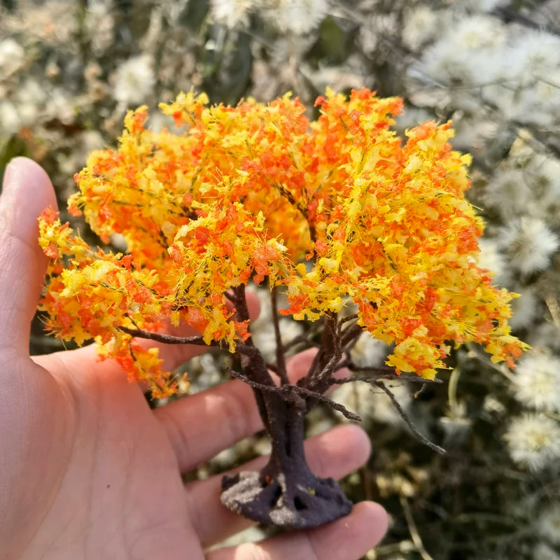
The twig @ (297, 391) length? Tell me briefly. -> Roughly 0.038 m.
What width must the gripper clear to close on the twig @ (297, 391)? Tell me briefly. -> Around 0.002 m, I'd say.
